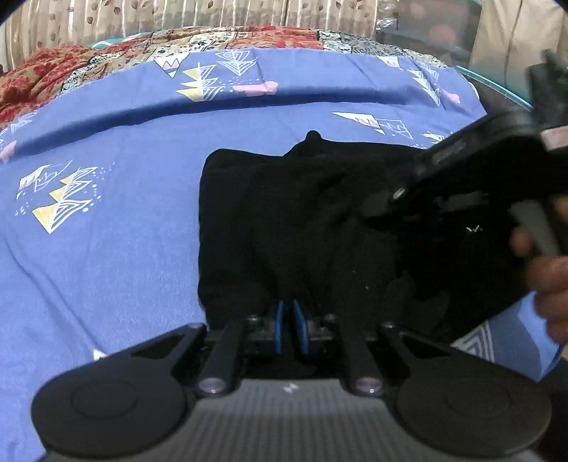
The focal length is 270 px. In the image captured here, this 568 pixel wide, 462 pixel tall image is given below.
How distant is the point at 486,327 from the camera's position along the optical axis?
0.506ft

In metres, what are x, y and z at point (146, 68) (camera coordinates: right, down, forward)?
(-0.306, -0.373, 0.403)

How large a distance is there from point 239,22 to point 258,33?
0.473 metres

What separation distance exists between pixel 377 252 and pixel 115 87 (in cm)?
56.8

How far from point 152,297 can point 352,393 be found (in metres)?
0.150

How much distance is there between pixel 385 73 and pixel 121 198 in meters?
0.636

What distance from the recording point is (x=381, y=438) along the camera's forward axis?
0.041m

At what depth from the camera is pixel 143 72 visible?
1.308ft

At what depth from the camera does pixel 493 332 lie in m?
0.151

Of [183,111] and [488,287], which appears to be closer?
[488,287]

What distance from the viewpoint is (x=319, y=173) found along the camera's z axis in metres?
0.212

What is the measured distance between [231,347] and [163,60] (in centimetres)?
59.8

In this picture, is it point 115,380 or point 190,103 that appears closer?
point 115,380

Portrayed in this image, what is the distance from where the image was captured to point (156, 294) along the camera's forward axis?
16.3 cm

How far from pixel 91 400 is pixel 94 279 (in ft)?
0.506

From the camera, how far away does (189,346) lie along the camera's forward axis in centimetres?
7.8

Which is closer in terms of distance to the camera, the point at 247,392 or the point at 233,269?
the point at 247,392

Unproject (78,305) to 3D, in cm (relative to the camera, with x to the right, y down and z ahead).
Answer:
(-15.4, 4.4, 14.1)

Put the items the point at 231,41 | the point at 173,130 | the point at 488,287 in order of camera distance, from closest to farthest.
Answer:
the point at 488,287
the point at 173,130
the point at 231,41

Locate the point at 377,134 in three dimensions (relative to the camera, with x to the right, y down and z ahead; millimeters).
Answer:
(138, -177, 381)

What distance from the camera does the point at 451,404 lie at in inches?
1.82

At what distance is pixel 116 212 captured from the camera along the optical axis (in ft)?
0.708

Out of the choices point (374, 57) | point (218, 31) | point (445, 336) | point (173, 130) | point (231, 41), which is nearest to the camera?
point (445, 336)
